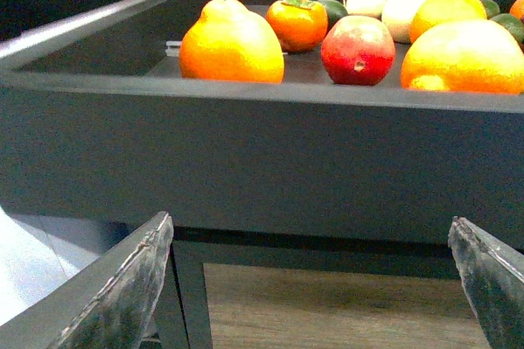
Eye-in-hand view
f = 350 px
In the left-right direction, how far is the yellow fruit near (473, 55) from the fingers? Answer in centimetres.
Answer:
right 12.8
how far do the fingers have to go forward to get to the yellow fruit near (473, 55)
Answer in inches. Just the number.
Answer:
6.6
